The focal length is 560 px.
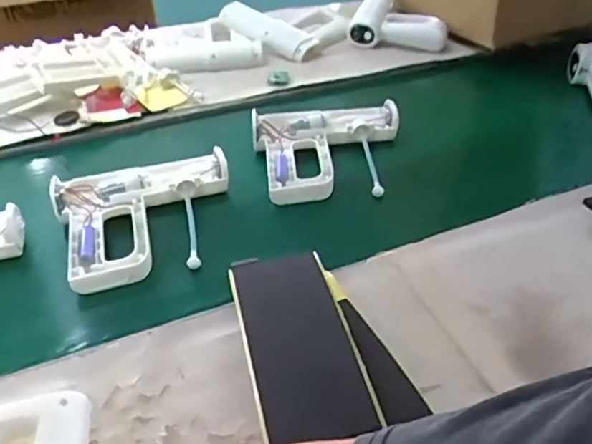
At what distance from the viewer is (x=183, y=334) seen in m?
0.543

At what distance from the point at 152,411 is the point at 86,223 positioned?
0.902 ft

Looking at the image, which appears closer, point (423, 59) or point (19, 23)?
point (423, 59)

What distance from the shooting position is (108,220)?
2.202ft

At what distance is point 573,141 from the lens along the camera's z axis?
793 millimetres

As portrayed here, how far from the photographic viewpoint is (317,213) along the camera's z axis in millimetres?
756

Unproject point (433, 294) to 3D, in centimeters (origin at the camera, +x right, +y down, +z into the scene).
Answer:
(14.1, 7.5, 57.7)

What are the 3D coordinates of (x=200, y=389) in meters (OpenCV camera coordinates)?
(-0.085, 0.149, 0.502)

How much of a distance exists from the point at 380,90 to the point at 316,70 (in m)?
0.123

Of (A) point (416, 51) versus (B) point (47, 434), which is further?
(A) point (416, 51)

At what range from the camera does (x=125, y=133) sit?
83.1 centimetres

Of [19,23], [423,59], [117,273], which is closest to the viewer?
[117,273]

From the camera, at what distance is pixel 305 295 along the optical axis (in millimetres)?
579

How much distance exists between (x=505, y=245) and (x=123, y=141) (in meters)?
0.546

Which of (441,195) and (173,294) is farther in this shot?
(441,195)

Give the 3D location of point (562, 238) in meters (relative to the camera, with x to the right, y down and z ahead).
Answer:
(0.307, 0.019, 0.646)

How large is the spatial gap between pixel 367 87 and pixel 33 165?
575 millimetres

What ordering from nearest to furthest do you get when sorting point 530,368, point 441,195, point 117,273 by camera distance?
1. point 530,368
2. point 117,273
3. point 441,195

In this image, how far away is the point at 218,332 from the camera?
54.7cm

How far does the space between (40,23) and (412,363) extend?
142.9cm

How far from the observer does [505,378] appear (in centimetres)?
51.4

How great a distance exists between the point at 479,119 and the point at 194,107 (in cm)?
42.9

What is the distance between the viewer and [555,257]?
626 mm
